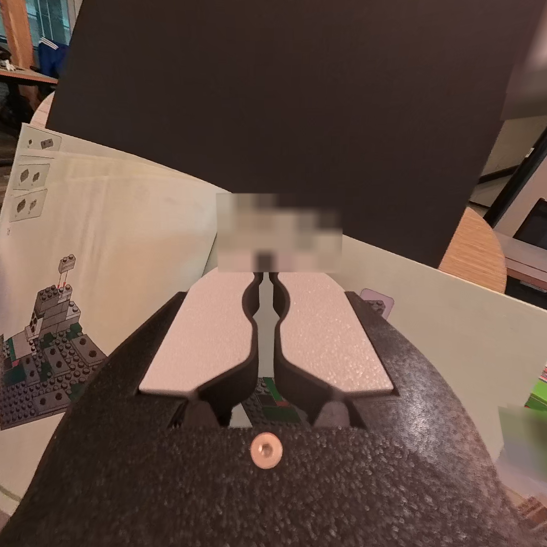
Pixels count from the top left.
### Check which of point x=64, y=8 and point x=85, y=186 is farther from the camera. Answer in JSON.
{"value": "point x=64, y=8"}

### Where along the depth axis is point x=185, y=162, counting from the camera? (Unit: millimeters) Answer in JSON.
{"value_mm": 165}

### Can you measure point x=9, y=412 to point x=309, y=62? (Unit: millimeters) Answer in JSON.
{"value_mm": 257}

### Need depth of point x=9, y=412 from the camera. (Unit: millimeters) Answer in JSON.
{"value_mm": 138}

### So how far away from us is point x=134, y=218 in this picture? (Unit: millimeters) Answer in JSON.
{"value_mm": 139}

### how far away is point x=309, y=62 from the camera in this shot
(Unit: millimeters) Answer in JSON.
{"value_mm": 153}

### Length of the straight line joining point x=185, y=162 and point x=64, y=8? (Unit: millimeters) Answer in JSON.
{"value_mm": 6582}

